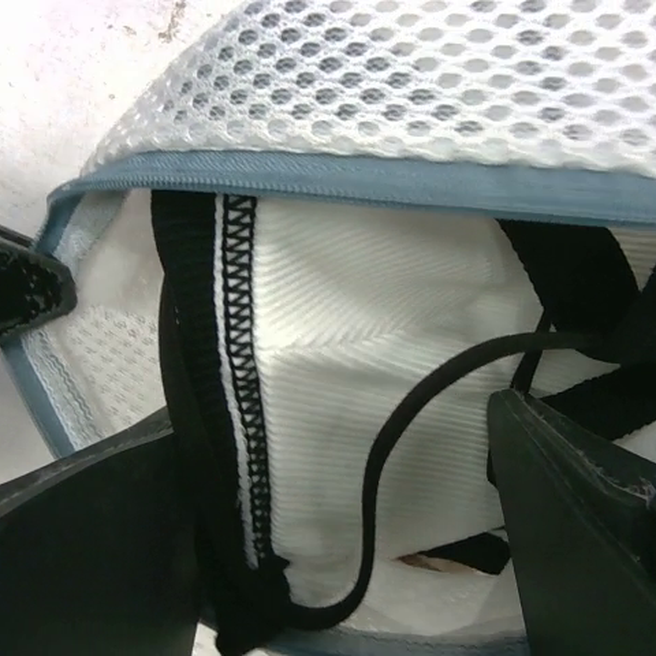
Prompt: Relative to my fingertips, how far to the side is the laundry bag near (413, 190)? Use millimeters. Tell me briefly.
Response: About 10mm to the right, I think.

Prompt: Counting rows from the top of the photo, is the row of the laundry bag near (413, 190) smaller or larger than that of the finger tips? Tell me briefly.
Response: The row number is smaller for the laundry bag near (413, 190).

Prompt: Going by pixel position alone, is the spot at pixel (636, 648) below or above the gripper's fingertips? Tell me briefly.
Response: In the camera image, the spot at pixel (636, 648) is below the gripper's fingertips.

